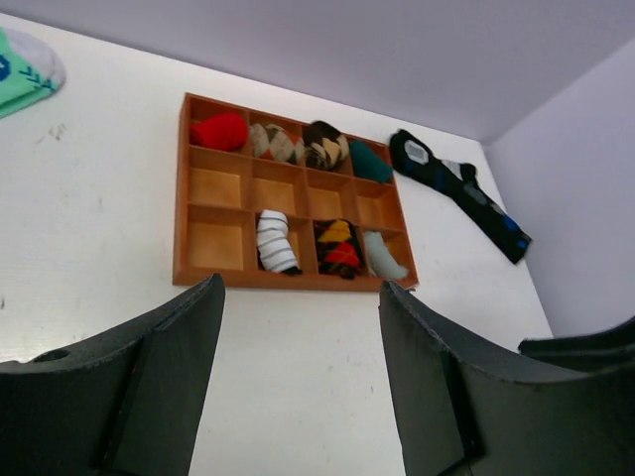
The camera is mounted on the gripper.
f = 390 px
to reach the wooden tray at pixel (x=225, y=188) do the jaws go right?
nope

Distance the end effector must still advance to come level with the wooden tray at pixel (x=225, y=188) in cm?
about 31.3 cm

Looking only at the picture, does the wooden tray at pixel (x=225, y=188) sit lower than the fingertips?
nope

